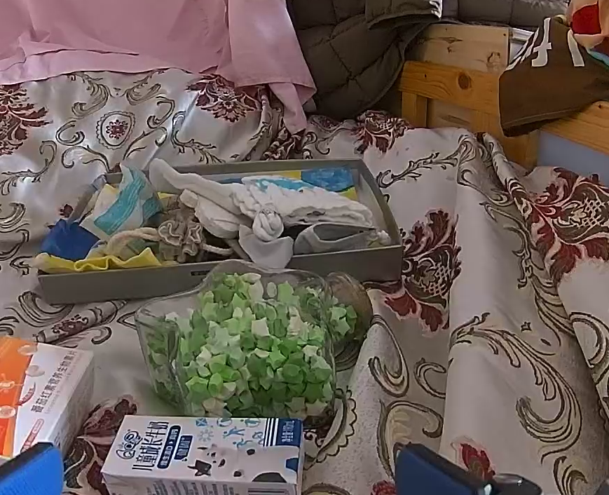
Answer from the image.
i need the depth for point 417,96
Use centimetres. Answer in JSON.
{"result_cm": 83.7}

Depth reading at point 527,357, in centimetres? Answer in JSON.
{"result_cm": 32.5}

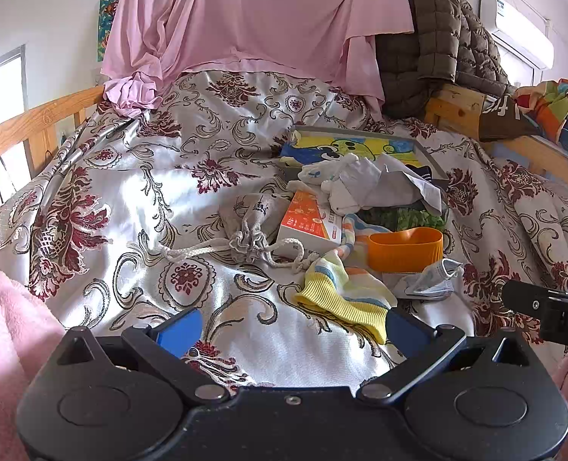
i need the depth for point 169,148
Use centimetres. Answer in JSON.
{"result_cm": 55.6}

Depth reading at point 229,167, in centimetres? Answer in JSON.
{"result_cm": 57.6}

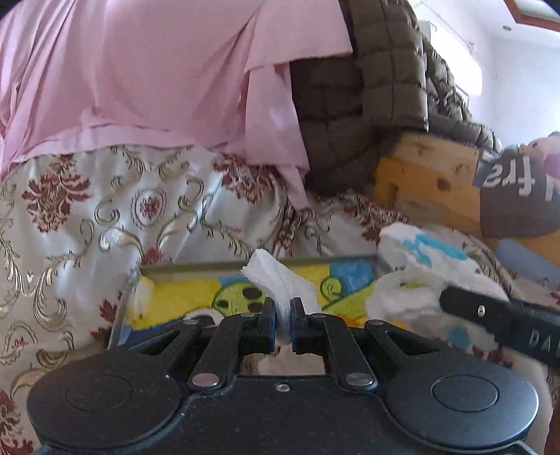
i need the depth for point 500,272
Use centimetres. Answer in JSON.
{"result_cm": 26.9}

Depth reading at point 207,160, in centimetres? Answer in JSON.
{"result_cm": 46.5}

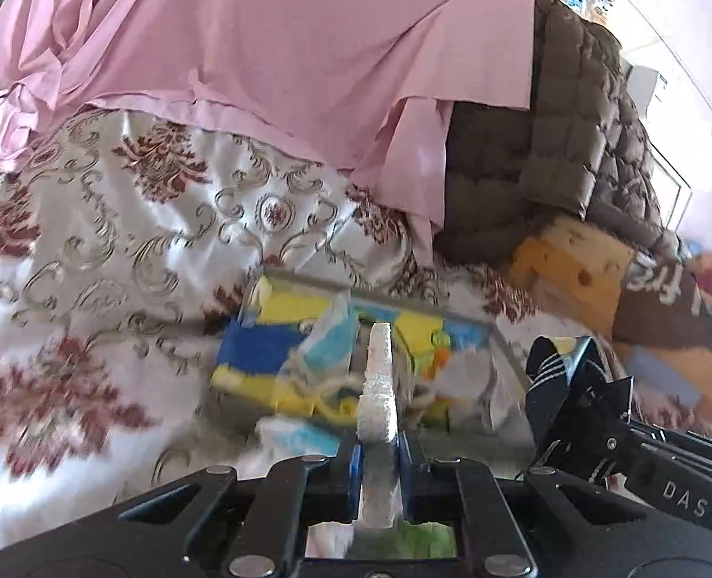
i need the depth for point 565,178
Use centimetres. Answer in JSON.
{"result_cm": 68.6}

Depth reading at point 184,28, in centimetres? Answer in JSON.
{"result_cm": 78.0}

